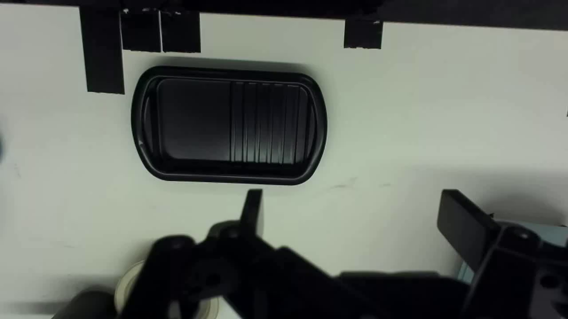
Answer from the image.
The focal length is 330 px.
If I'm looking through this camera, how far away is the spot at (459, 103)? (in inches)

~17.9 inches

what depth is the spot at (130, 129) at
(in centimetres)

~45.9 centimetres

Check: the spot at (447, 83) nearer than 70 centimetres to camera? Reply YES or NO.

YES

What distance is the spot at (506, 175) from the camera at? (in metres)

~0.485 metres

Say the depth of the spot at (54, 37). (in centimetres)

~42.3 centimetres

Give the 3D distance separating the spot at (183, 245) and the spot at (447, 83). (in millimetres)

~444 millimetres

